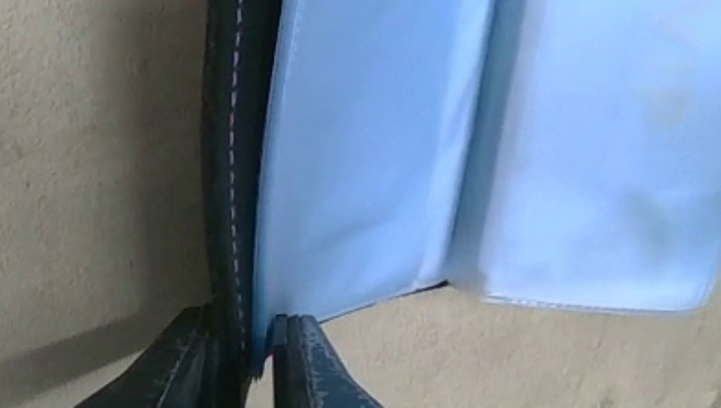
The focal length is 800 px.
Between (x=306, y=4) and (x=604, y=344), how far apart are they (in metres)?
0.166

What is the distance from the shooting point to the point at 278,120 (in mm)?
121

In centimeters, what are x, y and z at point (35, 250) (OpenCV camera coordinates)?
(-5.5, 0.8, 13.0)

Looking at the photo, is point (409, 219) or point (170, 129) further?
point (409, 219)

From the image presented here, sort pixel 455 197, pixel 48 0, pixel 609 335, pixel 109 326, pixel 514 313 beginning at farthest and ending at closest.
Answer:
pixel 609 335 → pixel 514 313 → pixel 455 197 → pixel 109 326 → pixel 48 0

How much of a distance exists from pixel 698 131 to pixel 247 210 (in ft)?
0.332

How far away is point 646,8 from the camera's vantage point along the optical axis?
15.7cm

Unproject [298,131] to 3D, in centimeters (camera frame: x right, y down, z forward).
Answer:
(-1.0, -1.2, 12.5)

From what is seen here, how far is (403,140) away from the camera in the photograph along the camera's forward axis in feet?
0.482

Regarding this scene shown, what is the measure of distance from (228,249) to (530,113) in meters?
0.070

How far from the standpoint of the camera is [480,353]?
211 millimetres

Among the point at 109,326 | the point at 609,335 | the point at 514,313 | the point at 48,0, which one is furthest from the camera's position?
the point at 609,335

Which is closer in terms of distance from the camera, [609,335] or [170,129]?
[170,129]

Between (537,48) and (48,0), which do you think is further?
(537,48)

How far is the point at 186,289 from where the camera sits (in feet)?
0.495

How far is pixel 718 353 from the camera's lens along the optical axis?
28.6 cm

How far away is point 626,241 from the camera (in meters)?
0.178

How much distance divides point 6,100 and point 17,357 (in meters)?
0.047

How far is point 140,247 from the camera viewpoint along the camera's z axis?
0.464 feet

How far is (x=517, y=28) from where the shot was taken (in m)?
0.153

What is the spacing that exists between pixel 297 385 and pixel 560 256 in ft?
0.291

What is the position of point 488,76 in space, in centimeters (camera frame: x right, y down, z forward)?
(2.5, -2.5, 15.8)

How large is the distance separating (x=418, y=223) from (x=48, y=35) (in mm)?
79
